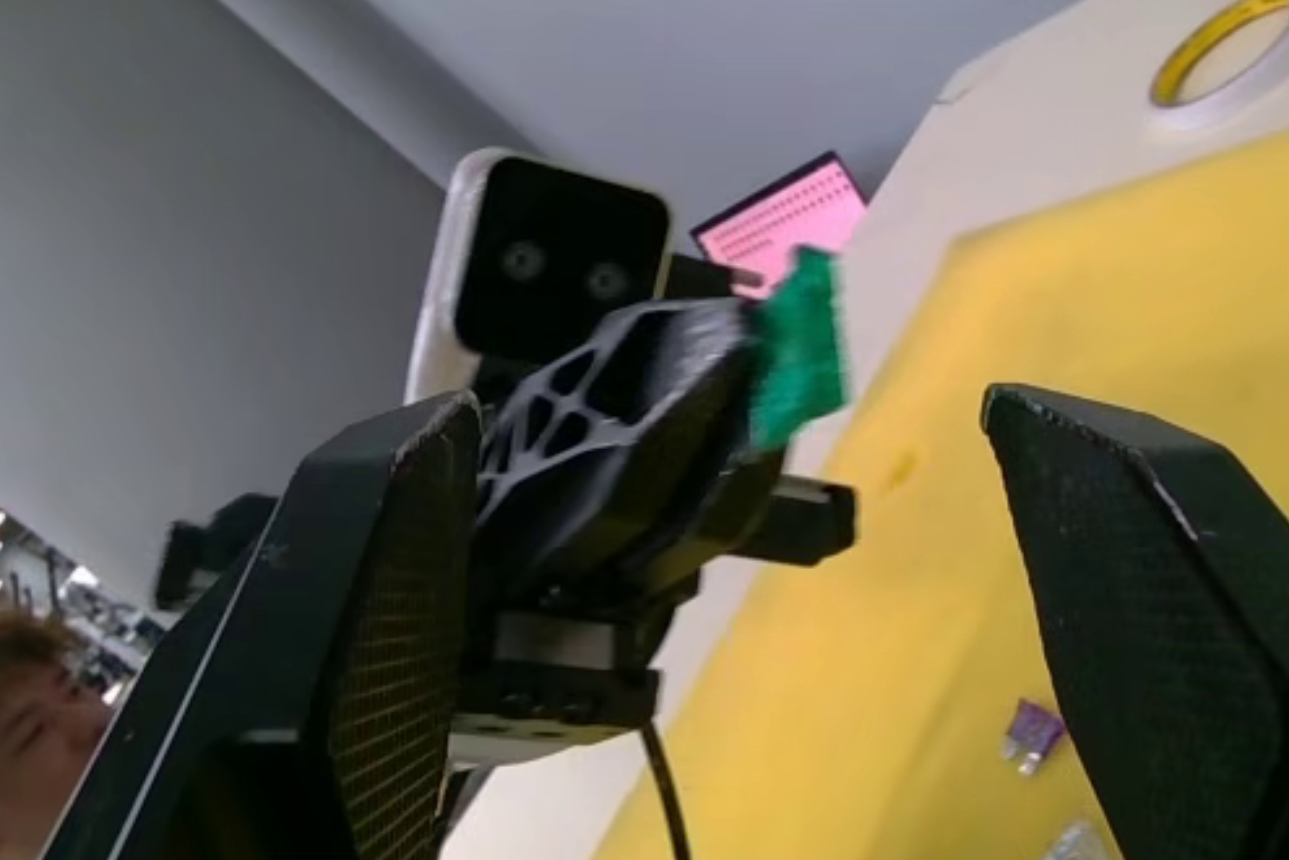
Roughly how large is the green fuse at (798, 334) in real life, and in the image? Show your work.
True size ≈ 1.8 cm
Endpoints: (798, 251), (798, 428)
Size in pixels = 428 - 251 = 177 px
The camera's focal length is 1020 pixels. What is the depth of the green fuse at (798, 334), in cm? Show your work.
Distance from the camera = focal length × true size / size in pixels = 1020 × 1.8 / 177 = 10.4 cm
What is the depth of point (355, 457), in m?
0.076
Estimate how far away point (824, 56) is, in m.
0.860
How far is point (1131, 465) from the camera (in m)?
0.076
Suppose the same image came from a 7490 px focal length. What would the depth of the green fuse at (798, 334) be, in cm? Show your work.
Distance from the camera = focal length × true size / size in pixels = 7490 × 1.8 / 177 = 76.2 cm
